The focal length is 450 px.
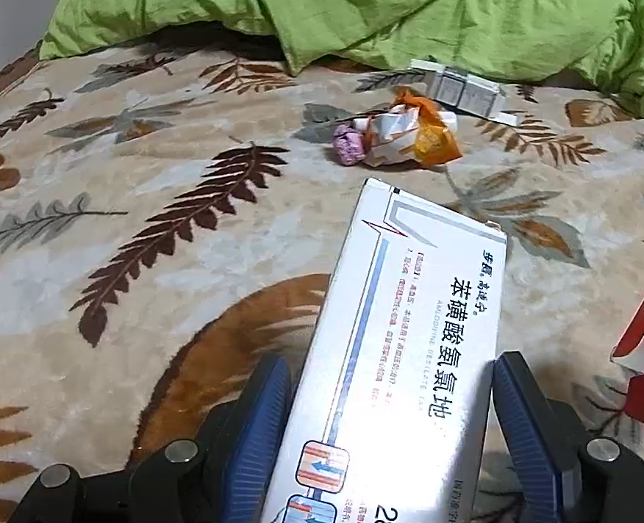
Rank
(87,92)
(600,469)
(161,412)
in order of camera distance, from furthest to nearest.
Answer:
(87,92)
(161,412)
(600,469)

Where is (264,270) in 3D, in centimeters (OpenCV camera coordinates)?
(-3.4, 0.6, 26.8)

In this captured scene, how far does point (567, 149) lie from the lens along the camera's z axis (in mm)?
418

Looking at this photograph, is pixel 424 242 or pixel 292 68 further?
pixel 292 68

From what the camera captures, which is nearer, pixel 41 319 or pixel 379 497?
pixel 379 497

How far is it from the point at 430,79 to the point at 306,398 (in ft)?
1.496

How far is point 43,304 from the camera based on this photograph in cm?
23.1

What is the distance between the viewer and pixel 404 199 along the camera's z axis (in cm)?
13.9

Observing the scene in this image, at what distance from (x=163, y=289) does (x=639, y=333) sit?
234 mm

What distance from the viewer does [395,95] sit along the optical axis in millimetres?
504

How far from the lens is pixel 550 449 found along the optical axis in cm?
7.2

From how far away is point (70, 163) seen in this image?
359 mm

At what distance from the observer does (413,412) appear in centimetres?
10.8

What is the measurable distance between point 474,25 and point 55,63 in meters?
0.653

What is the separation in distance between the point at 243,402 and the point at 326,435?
2.1 cm

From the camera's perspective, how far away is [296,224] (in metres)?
0.306

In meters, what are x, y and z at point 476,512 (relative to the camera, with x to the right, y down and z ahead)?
(0.058, 0.102, 0.153)

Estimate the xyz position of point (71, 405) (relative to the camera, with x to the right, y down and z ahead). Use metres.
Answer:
(-0.121, 0.068, 0.184)

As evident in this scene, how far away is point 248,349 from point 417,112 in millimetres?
235

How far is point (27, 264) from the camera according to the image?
25.8cm

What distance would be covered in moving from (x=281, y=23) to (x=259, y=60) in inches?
2.52

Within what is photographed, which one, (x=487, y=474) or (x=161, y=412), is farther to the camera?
(x=161, y=412)

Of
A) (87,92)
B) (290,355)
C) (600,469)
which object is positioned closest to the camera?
(600,469)
